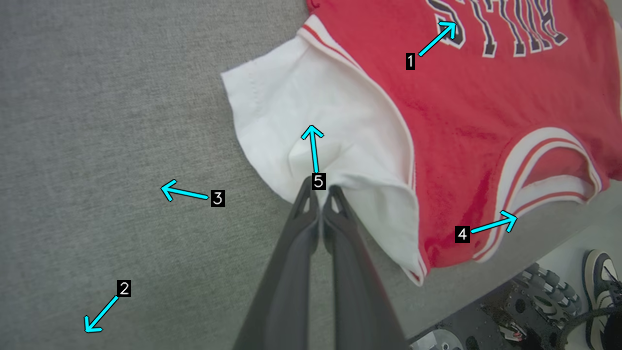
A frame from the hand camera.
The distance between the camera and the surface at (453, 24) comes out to 16 centimeters.
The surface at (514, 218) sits 17 centimeters from the camera.
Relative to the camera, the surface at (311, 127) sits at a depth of 13 centimeters.
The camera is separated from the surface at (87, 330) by 10 centimeters.
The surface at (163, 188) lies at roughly 11 centimeters from the camera.
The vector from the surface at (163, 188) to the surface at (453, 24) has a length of 21 centimeters.
